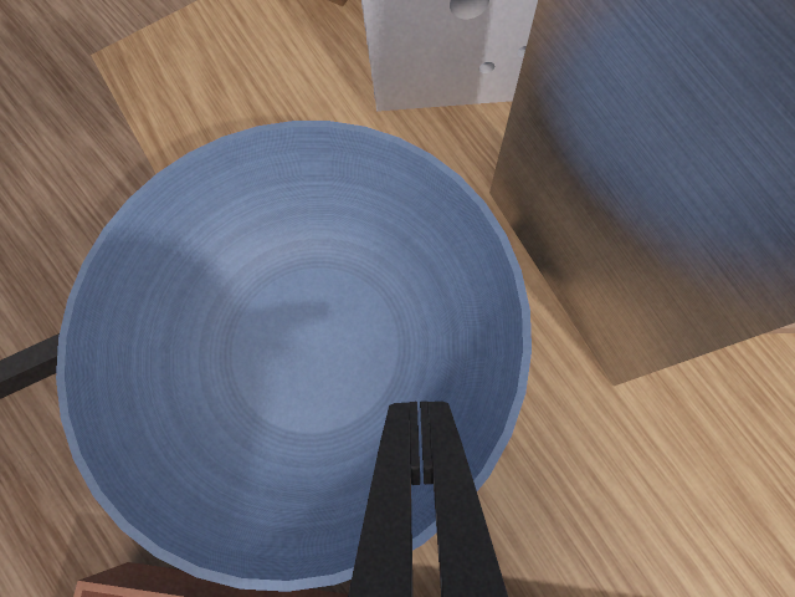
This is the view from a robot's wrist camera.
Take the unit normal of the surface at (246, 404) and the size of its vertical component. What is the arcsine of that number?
85 degrees.

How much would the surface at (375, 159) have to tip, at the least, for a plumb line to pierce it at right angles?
61 degrees.

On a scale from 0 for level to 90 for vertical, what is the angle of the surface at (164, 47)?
0 degrees.

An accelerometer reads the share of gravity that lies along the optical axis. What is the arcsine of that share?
73 degrees.

